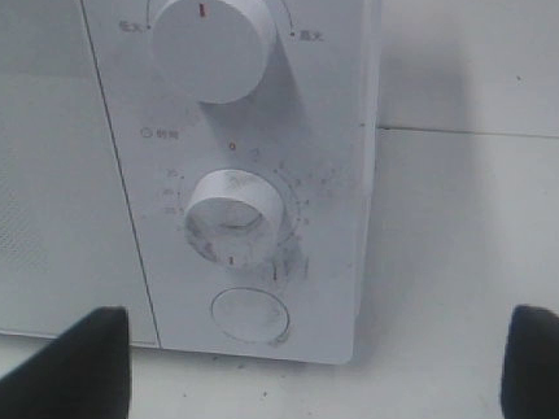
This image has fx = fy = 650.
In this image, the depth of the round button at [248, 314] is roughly 293 mm.
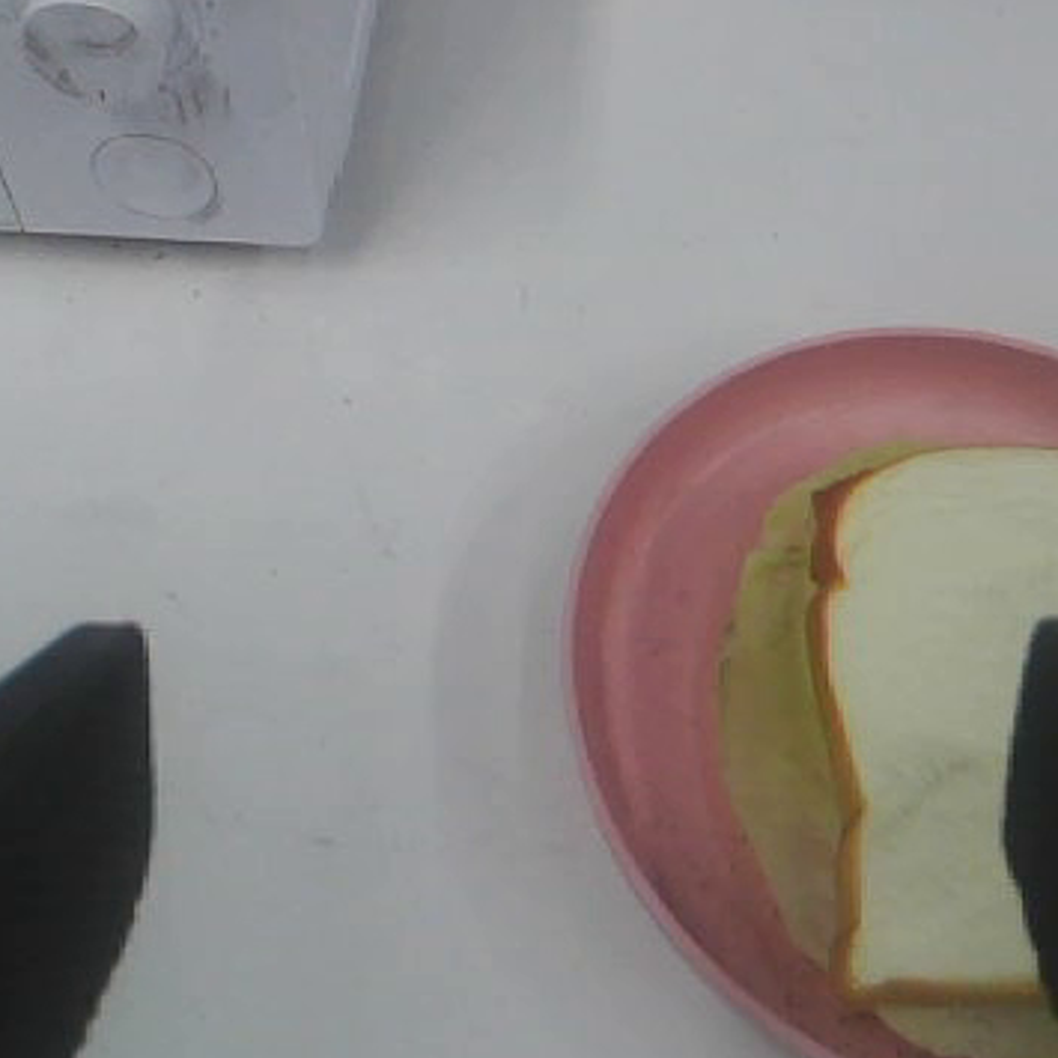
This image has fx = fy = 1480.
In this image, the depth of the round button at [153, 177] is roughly 438 mm.
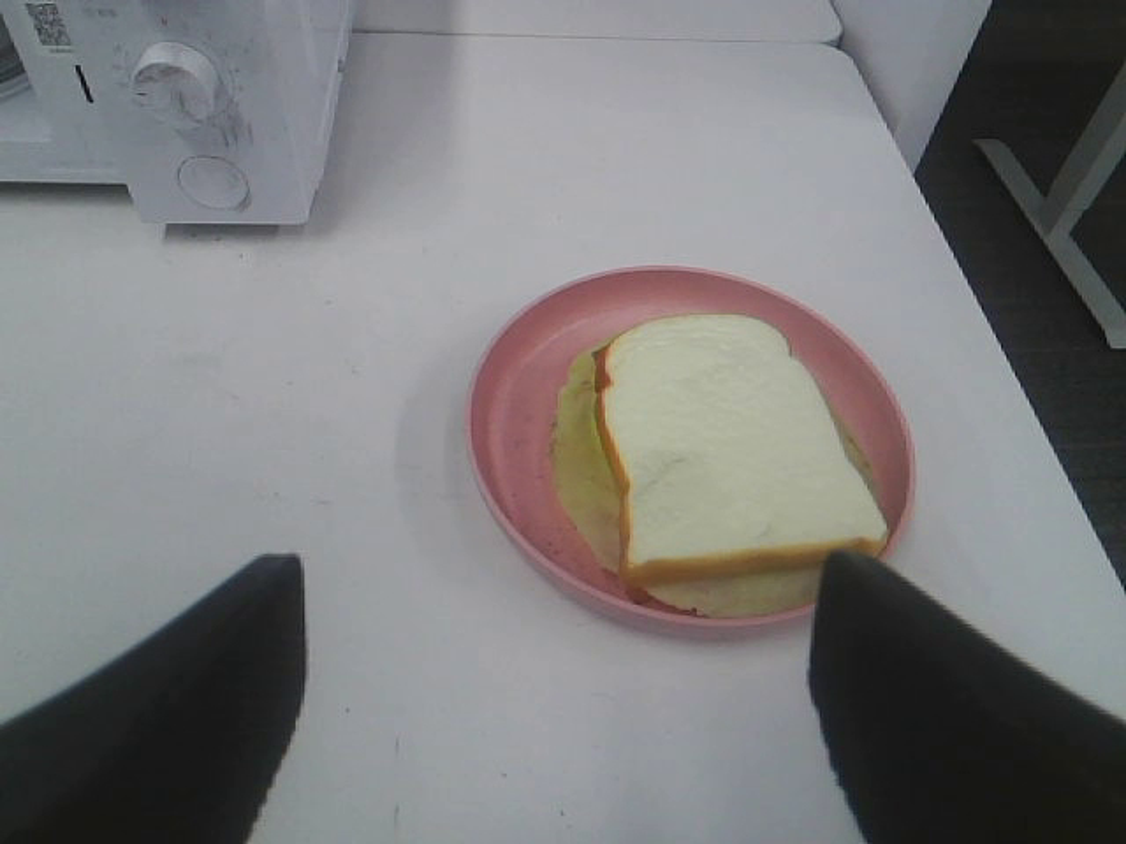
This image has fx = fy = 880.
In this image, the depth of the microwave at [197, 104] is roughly 426 mm.
